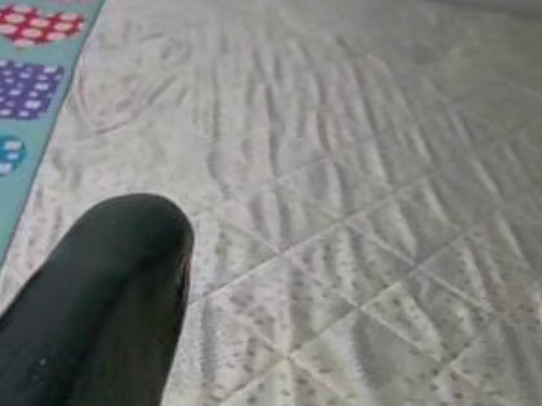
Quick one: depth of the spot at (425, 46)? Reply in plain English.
From where the picture was taken, the spot at (425, 46) is about 49.6 inches away.
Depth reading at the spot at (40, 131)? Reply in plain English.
The spot at (40, 131) sits 33.7 inches from the camera.
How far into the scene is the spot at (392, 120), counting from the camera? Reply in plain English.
Relative to the camera, the spot at (392, 120) sits at a depth of 39.7 inches.
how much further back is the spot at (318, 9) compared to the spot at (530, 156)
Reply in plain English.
The depth gap between the spot at (530, 156) and the farther spot at (318, 9) is 12.7 inches.
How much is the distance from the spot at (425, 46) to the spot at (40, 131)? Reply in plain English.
Between the spot at (425, 46) and the spot at (40, 131), the distance is 27.1 inches.
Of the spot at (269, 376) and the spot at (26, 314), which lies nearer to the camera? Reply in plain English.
Of the two, the spot at (269, 376) and the spot at (26, 314), the one nearest the camera is the spot at (26, 314).
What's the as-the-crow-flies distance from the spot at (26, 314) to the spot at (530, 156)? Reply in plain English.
distance from the spot at (26, 314) to the spot at (530, 156) is roughly 39.0 inches
